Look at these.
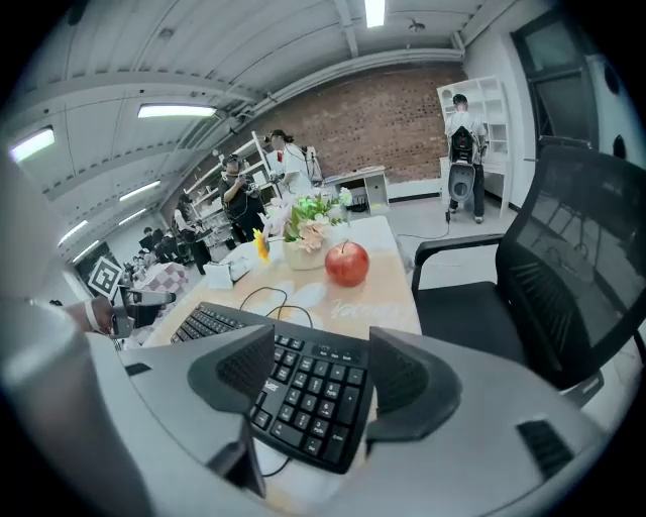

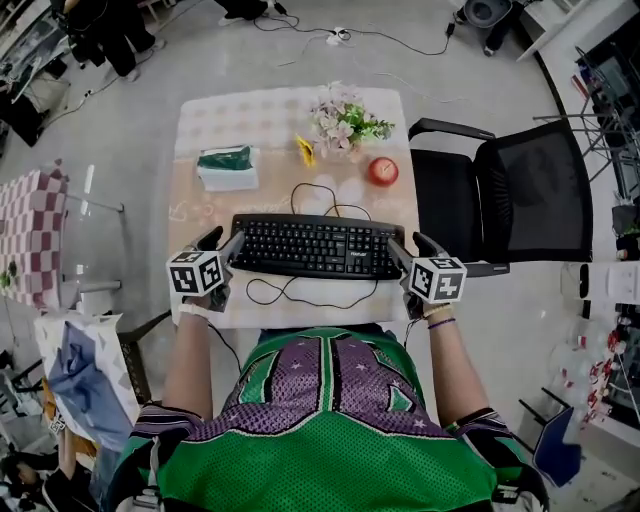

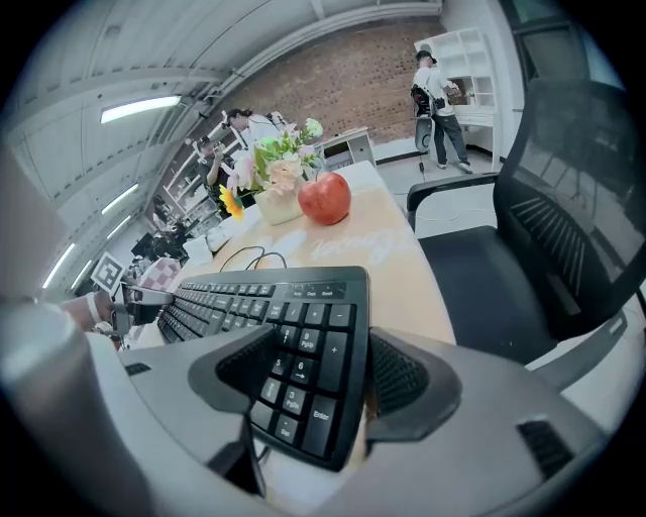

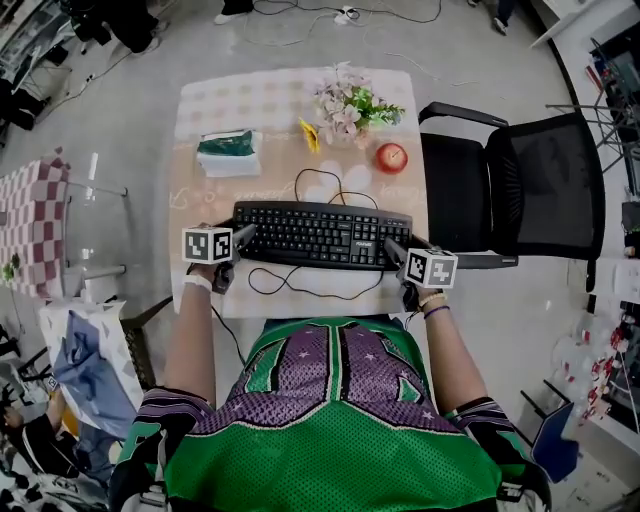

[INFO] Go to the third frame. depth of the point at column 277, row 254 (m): 0.23
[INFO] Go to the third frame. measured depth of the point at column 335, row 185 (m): 0.20
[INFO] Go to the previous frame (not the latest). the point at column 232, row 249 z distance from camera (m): 0.33
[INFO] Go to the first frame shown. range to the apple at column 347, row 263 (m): 0.25
